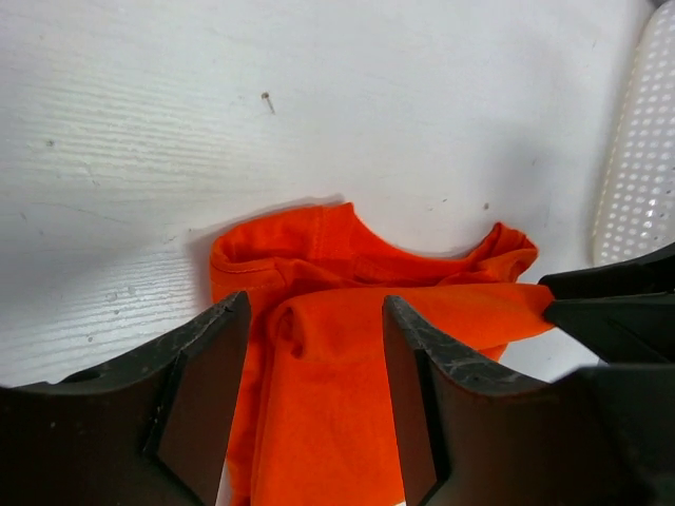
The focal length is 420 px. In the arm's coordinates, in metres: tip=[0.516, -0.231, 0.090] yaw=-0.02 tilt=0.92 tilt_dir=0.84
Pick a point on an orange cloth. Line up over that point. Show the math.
Orange cloth: at (312, 438)
Spot straight below the gripper: (249, 275)
Error right in the picture ≈ 0.027 m
Error up in the picture ≈ -0.090 m
Picture right, in the arm's axes = (cos(yaw), sin(yaw)) = (cos(-0.02), sin(-0.02)) = (1.000, -0.020)
Picture up, in the arm's axes = (-sin(yaw), cos(yaw)) = (0.020, 1.000)
Move = error right · picture right + error up · picture up = 0.027 · (1.000, -0.020) + (-0.090) · (0.020, 1.000) = (0.025, -0.091) m
Target = tip + move = (0.516, -0.231) + (0.025, -0.091) = (0.541, -0.322) m
Distance to move = √(0.025² + (-0.091)²) = 0.094 m
Lined up before the move (within 0.02 m)? 0.094 ≥ 0.02, so no
